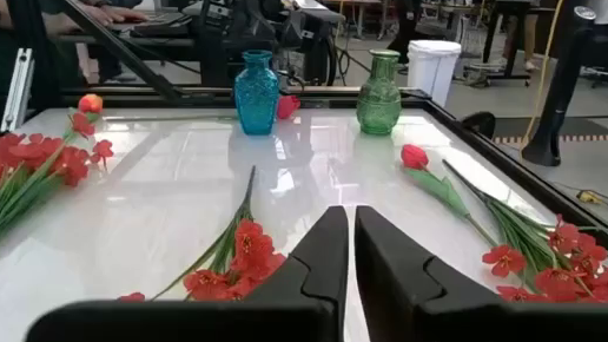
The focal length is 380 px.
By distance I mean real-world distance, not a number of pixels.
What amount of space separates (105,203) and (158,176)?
0.225ft

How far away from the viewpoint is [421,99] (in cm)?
73.3

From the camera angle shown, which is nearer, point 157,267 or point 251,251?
point 251,251

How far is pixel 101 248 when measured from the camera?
0.338 metres

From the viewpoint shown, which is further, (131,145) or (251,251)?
(131,145)

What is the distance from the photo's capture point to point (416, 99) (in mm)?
734

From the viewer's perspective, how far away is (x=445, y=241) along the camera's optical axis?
14.51 inches

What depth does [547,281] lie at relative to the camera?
0.923 ft

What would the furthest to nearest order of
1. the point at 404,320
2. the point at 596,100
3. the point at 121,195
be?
the point at 596,100, the point at 121,195, the point at 404,320

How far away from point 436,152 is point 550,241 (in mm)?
239

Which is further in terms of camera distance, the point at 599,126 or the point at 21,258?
the point at 599,126

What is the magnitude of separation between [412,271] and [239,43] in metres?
0.501

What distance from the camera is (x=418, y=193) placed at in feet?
1.450

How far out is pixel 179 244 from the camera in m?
0.347

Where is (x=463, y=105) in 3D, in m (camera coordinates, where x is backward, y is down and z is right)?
(-3.303, -0.579, 1.413)

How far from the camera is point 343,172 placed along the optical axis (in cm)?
48.0

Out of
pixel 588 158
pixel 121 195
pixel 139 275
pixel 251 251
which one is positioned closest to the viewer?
pixel 251 251

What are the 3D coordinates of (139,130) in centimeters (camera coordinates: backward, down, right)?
(-56.4, -6.0, -24.1)

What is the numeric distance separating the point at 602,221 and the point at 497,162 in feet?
0.505

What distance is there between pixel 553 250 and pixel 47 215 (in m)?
0.464

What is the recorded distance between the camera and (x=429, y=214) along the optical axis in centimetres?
40.8

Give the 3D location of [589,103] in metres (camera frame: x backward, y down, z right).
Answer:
(-3.485, -0.643, 2.713)

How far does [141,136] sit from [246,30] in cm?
21.2
